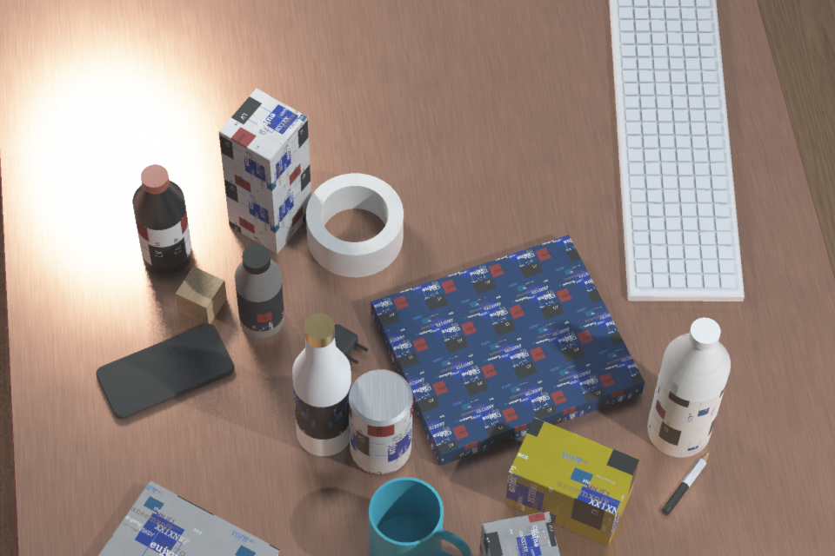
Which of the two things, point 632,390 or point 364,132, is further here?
point 364,132

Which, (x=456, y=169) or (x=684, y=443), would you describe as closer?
(x=684, y=443)

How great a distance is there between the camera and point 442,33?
8.434 feet

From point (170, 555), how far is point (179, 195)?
1.292 feet

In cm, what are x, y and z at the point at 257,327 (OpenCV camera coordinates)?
(-17.7, 5.5, 232.9)

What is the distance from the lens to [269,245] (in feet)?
7.871

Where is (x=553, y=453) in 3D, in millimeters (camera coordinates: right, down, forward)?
(141, 183, 2193)

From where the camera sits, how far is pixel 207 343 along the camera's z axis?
233.5 centimetres

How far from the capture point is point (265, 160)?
224.6 centimetres

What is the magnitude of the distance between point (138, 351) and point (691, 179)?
66.5 cm

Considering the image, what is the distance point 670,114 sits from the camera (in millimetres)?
2494

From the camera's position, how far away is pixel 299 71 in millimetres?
2538

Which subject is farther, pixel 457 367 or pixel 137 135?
pixel 137 135

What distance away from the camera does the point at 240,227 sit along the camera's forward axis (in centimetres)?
240.7

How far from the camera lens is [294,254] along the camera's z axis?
2.406 m

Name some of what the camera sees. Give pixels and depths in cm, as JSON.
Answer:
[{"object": "cube", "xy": [201, 295], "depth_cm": 232.9}]

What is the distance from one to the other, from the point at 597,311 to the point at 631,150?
230 mm

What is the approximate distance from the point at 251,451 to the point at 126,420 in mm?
142
